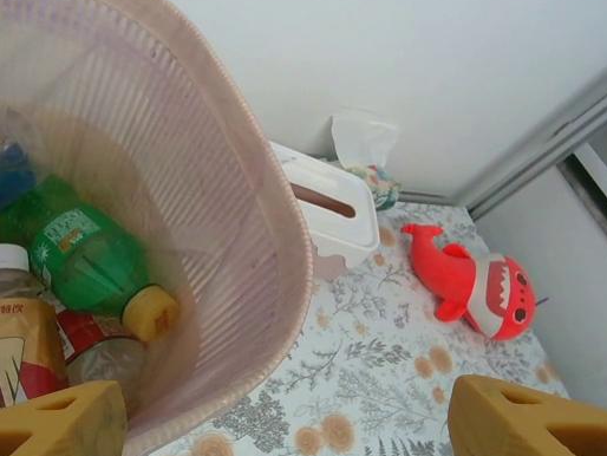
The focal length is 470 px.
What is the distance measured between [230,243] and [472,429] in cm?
17.3

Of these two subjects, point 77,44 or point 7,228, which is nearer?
point 77,44

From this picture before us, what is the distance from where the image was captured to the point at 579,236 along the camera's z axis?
0.886 meters

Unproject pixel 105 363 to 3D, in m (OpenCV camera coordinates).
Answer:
(-0.123, 0.084, 0.281)

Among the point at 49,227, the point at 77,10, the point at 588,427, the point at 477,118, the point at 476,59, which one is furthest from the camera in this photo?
the point at 477,118

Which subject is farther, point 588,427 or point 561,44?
point 561,44

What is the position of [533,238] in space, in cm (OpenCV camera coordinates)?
(45.8, 2.0, 95.2)

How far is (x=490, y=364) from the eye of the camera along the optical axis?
2.310 feet

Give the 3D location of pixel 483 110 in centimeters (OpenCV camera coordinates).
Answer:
(29.4, -19.3, 77.6)

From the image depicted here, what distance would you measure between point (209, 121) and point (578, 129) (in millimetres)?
797

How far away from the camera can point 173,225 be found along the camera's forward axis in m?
0.280

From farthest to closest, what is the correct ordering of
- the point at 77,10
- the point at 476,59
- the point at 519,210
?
the point at 519,210 → the point at 476,59 → the point at 77,10

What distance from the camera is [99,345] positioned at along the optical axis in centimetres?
28.6

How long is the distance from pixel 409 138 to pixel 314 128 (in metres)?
0.188

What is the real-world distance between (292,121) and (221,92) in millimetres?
414

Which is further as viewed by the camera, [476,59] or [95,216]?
[476,59]

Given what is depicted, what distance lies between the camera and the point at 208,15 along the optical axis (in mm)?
467

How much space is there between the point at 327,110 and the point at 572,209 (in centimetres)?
54.6

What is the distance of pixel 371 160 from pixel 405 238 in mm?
140

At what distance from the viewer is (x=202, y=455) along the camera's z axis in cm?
41.7

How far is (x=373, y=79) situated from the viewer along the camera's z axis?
630 mm

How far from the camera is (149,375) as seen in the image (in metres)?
0.293

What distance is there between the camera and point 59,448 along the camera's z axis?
2.65 inches
